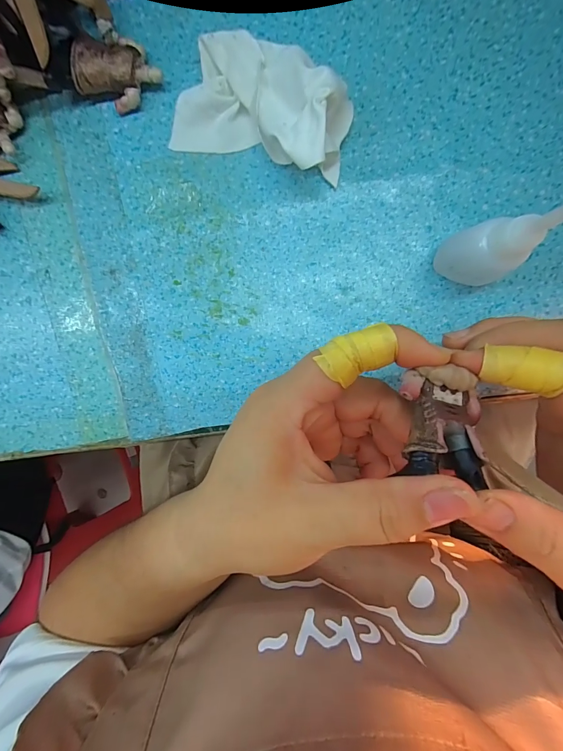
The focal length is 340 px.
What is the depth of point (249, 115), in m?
0.164
